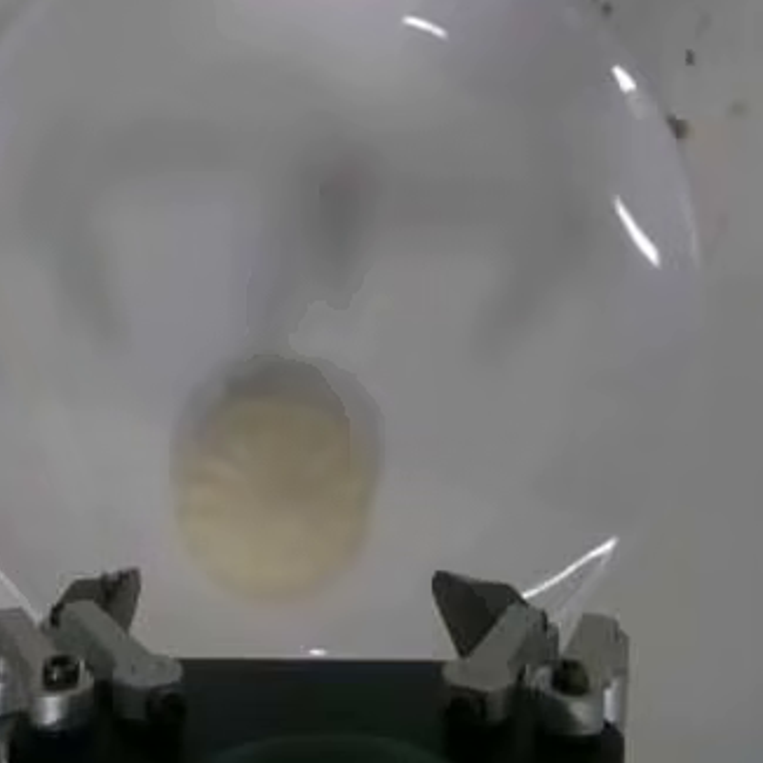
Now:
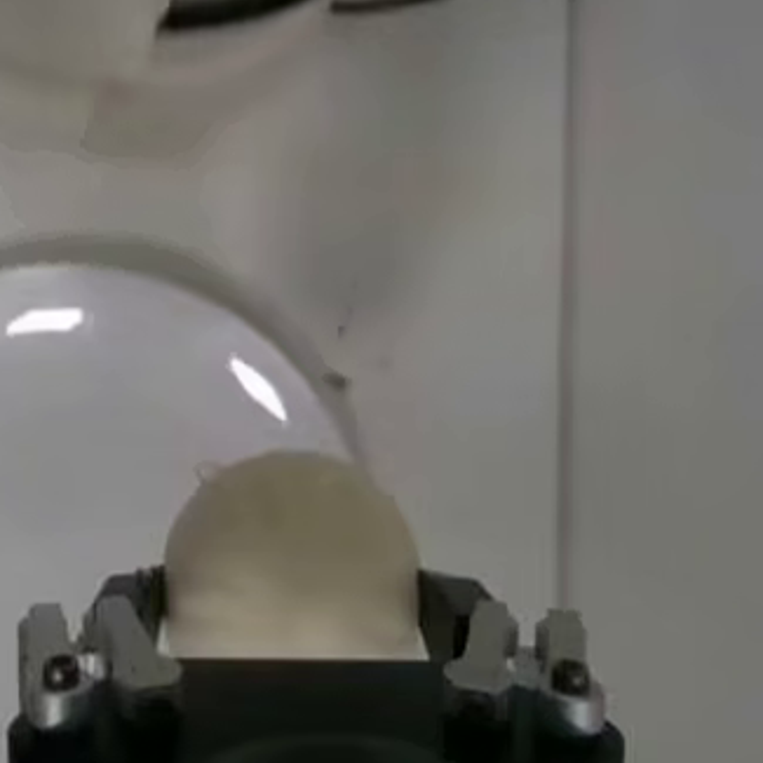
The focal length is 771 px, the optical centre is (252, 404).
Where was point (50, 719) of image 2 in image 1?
on the gripper
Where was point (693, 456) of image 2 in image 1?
out of view
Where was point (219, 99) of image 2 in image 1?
out of view
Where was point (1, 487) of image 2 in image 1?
[238, 224]
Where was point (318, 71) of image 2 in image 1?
out of view
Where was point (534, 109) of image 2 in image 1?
out of view
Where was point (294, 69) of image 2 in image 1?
out of view
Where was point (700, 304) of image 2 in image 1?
out of view
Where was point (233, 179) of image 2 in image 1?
out of view
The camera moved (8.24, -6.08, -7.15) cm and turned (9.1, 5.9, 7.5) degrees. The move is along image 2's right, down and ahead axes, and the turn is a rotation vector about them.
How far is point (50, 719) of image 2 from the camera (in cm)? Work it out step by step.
Match in image 1: it moves with the camera, so can't triangulate
Depth ≈ 14.0 cm
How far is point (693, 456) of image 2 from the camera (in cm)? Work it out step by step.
Match in image 1: out of view, so can't triangulate
Depth ≈ 45.5 cm
